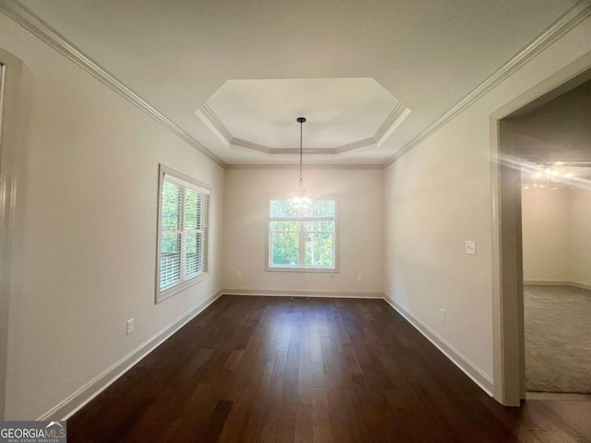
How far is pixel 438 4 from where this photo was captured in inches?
55.2

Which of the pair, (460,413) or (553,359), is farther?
(553,359)

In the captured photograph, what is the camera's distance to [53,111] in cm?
168

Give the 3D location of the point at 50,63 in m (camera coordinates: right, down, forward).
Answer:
(-1.62, -1.05, 1.66)

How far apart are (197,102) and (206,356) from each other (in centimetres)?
268

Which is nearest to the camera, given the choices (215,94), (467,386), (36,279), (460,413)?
(36,279)

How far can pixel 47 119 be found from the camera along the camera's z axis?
1.65 meters

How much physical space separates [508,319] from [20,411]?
3.36 m

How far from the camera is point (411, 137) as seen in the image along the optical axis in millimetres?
3523

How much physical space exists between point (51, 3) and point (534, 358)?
15.9ft

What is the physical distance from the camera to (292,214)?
17.2 feet

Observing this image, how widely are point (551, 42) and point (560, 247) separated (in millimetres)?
6898

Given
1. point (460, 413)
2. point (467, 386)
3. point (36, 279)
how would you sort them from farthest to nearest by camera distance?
point (467, 386), point (460, 413), point (36, 279)

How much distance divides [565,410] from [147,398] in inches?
127

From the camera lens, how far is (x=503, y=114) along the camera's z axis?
196 centimetres

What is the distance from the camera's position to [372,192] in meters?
5.15

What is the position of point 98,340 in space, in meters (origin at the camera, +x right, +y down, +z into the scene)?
(-1.63, 0.98, 2.07)

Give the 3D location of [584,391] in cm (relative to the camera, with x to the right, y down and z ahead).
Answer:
(239, 141, 208)

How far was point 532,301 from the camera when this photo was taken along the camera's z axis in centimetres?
483

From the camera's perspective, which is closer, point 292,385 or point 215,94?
point 292,385

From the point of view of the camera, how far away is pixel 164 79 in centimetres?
218

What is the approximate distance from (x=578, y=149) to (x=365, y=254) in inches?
132

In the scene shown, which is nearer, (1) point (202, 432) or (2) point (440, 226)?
(1) point (202, 432)
